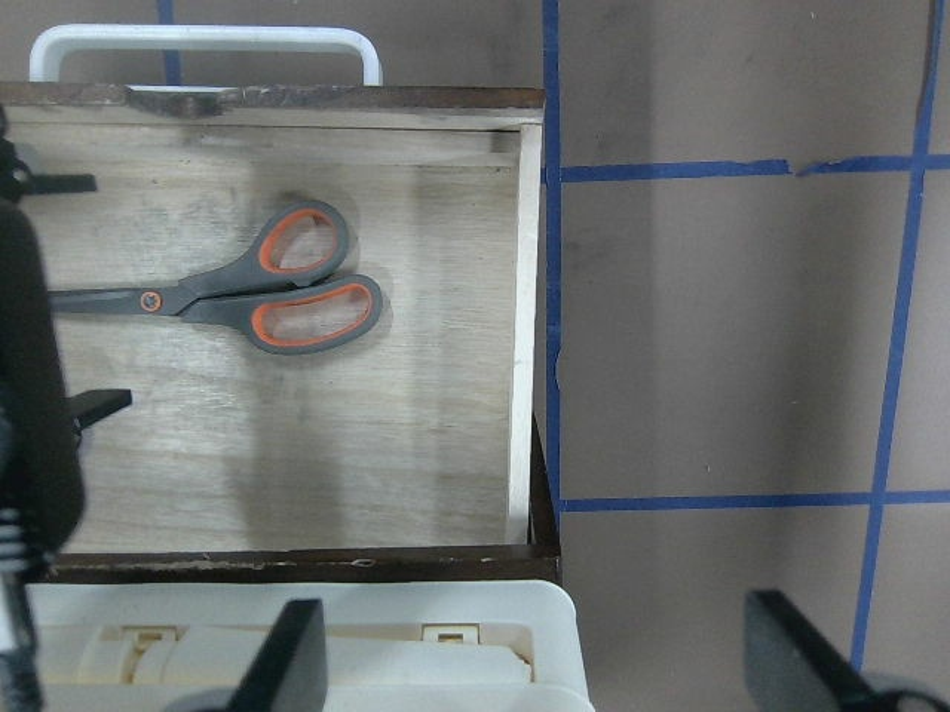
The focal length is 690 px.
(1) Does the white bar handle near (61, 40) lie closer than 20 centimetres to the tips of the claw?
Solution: no
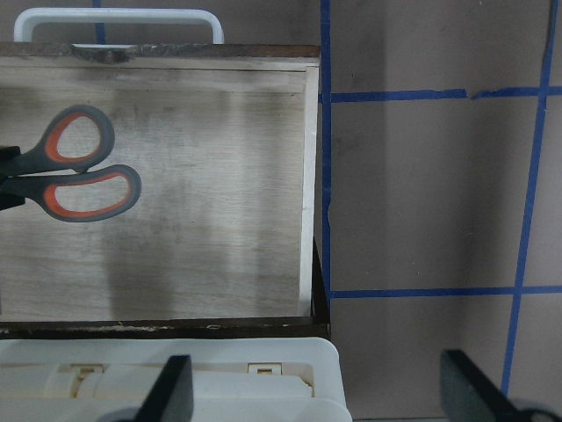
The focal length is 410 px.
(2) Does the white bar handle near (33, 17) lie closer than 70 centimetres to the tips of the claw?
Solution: yes
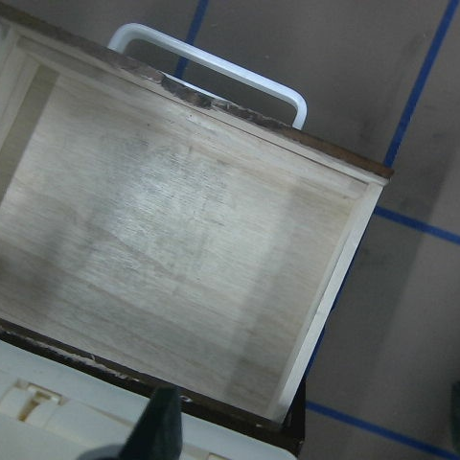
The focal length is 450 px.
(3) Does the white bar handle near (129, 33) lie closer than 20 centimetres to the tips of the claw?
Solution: no
